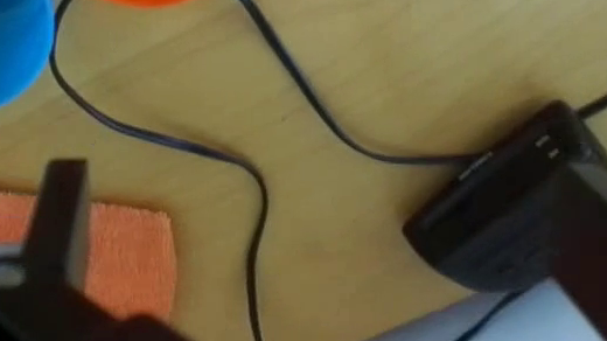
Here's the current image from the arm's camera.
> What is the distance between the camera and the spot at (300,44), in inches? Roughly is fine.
~16 inches
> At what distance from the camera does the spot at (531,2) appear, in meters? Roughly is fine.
~0.42 meters
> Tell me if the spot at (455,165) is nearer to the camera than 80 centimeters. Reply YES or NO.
YES
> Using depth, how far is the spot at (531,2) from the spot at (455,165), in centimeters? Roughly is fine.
~9 centimeters
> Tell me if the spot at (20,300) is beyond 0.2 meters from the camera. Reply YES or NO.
NO
